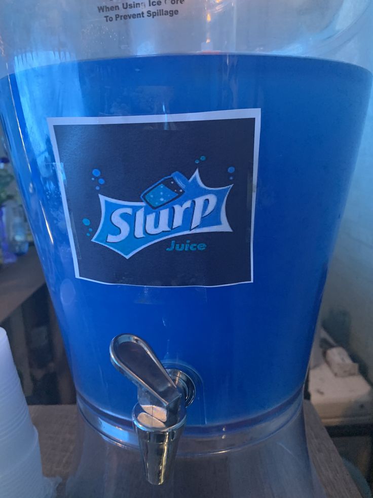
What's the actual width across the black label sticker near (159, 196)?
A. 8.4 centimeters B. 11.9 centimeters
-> B
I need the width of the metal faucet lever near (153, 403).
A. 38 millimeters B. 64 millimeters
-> A
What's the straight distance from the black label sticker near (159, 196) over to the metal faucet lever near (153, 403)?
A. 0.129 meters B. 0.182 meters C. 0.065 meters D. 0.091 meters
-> A
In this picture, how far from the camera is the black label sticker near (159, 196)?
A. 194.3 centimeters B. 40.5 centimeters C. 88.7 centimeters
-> B
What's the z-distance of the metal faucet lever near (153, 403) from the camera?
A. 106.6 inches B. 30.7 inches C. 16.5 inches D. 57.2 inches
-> C
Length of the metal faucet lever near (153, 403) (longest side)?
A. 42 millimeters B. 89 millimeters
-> B
